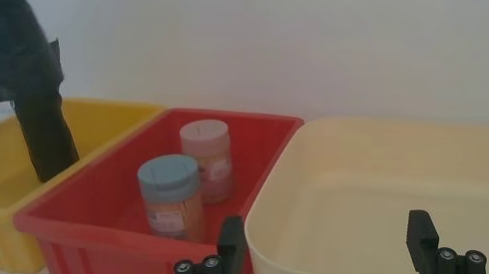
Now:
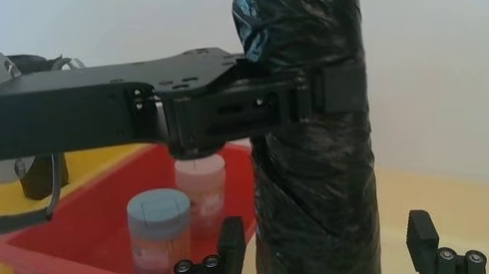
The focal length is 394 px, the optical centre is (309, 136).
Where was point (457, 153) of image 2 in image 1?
[457, 102]
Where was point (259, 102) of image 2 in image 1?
moved
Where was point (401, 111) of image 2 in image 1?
[399, 64]
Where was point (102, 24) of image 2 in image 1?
[94, 5]
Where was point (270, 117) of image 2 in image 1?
moved
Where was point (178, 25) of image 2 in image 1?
out of view
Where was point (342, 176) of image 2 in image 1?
moved
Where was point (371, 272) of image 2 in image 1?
moved
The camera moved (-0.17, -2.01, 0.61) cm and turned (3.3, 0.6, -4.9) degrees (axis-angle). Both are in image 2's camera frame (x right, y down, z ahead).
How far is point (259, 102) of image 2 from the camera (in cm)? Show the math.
Same point in image 1: it moved, so can't triangulate
Depth by eye ≈ 14.3 cm
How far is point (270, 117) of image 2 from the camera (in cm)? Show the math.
Same point in image 1: it moved, so can't triangulate
Depth by eye ≈ 14.6 cm
